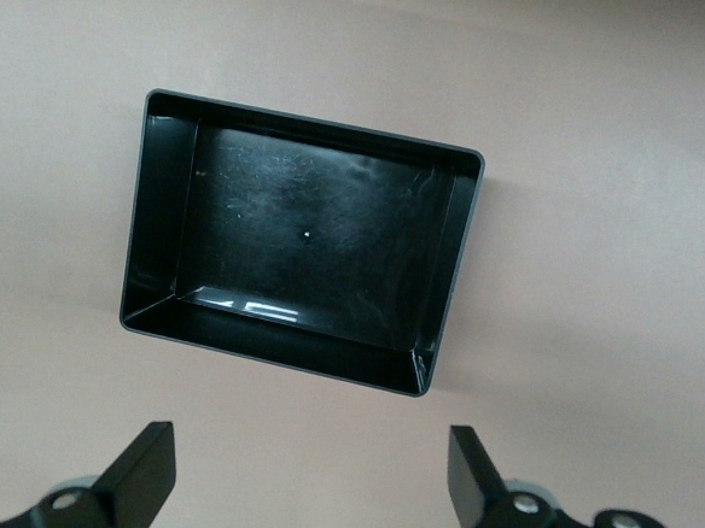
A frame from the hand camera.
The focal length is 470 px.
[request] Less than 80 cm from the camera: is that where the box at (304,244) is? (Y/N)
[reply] Y
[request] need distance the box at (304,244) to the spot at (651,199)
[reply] Estimated: 0.380 m.
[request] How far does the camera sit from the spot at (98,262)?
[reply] It's about 0.569 m away.
